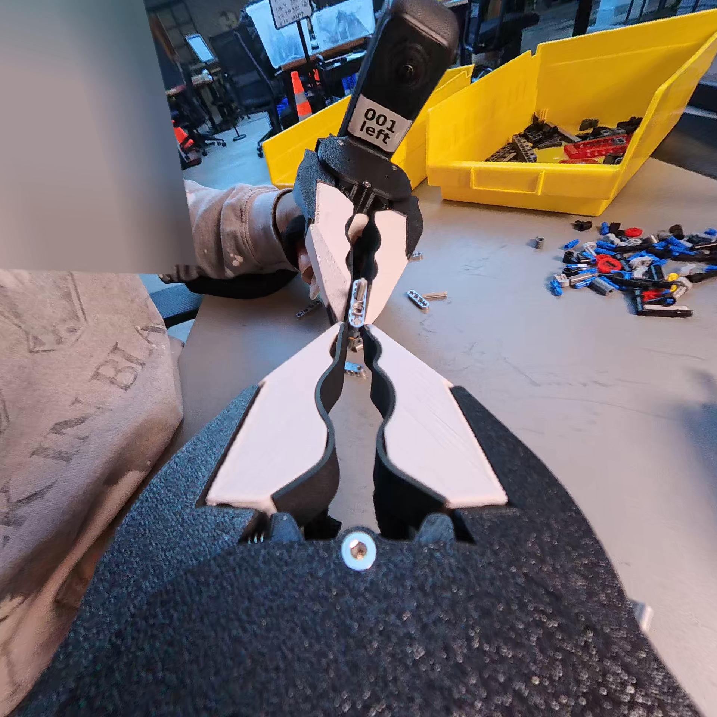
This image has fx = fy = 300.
Prompt: Of the surface at (663, 8) and the surface at (446, 296), which one is farther from the camera?
Response: the surface at (663, 8)

Prompt: What's the distance between the surface at (351, 251) and the surface at (663, 8)? Roughly is fine.
Response: 628 centimetres

Prompt: How far does the surface at (351, 251) lie from the point of view of this shot? Roughly is fine.
Response: 18 centimetres

